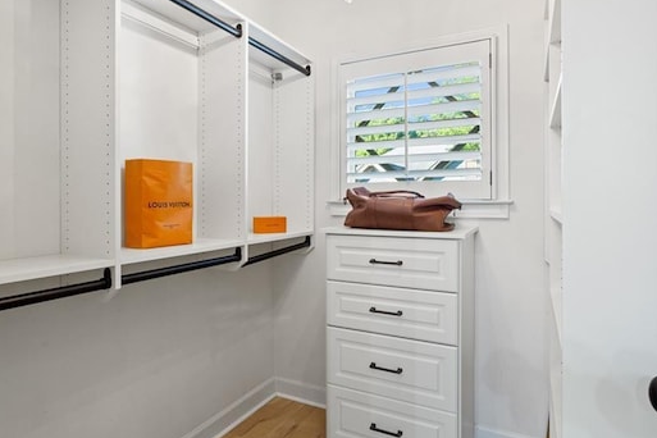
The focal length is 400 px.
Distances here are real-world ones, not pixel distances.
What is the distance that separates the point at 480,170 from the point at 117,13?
5.59 feet

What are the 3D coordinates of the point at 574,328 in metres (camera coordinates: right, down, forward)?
(0.42, 0.19, 0.69)

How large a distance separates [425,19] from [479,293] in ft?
4.88

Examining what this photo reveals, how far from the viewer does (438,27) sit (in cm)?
210

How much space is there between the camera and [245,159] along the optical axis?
1.83 meters

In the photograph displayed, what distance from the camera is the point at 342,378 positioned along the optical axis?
6.43ft

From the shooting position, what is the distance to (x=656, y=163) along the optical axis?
634 mm

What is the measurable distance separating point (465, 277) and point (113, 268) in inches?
55.9

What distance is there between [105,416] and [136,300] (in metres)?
0.44

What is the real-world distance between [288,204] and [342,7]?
1.24m

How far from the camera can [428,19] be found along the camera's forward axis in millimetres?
2124

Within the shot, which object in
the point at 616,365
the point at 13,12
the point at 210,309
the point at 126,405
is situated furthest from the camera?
the point at 210,309

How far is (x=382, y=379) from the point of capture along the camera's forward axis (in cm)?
187

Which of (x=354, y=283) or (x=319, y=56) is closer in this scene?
(x=354, y=283)

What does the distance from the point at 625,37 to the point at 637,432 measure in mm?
640

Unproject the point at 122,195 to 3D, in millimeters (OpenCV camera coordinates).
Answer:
(-797, -93, 1533)

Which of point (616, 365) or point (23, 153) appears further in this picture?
point (23, 153)

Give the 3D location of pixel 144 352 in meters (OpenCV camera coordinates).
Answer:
(-0.79, 0.57, 1.74)

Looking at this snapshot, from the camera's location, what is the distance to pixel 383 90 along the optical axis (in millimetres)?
2231

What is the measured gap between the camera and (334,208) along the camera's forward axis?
2412 millimetres

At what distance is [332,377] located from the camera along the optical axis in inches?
78.1

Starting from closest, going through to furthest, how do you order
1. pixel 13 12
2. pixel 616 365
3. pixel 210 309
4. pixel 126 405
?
1. pixel 616 365
2. pixel 13 12
3. pixel 126 405
4. pixel 210 309

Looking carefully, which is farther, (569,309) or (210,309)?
(210,309)
